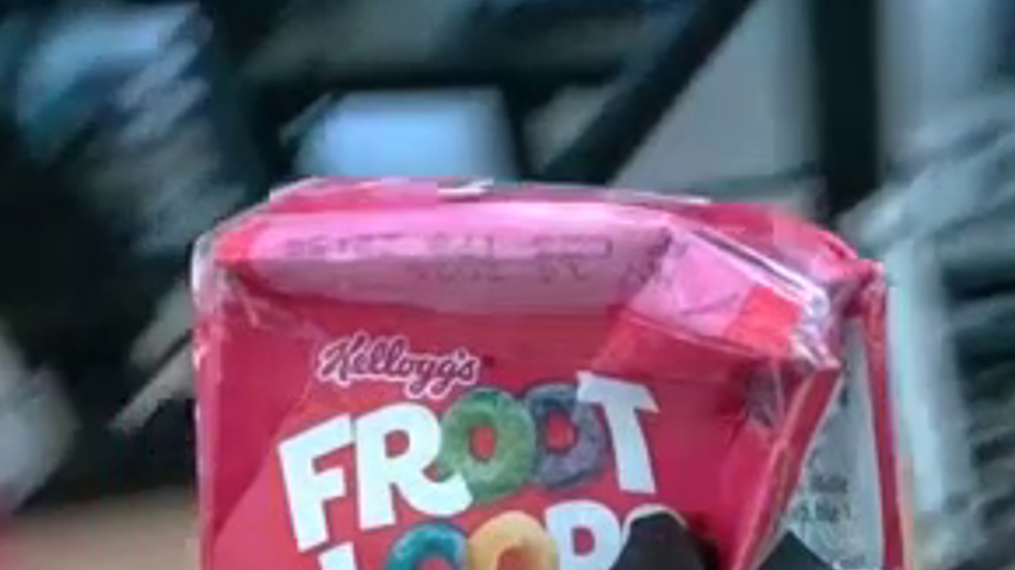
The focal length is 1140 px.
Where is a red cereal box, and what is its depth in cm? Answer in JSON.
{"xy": [516, 361], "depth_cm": 11.0}
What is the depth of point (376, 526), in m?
0.111
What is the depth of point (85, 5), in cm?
40.4
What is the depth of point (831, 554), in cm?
11.4
